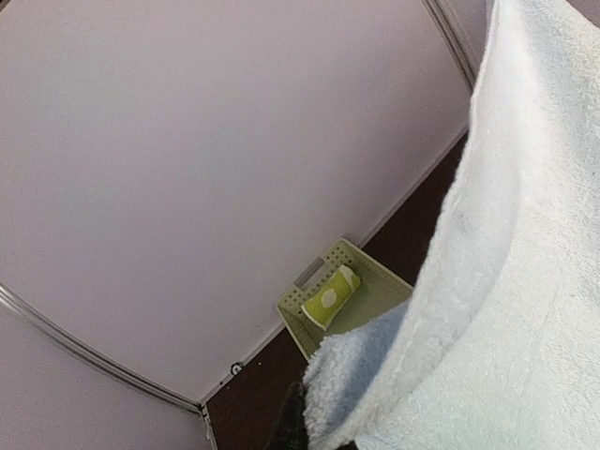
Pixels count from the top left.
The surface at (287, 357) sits 658 mm from the camera.
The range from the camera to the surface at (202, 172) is 577 mm.
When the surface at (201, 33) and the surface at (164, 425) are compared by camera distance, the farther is the surface at (164, 425).
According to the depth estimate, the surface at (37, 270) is 486 mm from the camera.
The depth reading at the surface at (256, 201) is 639 mm.
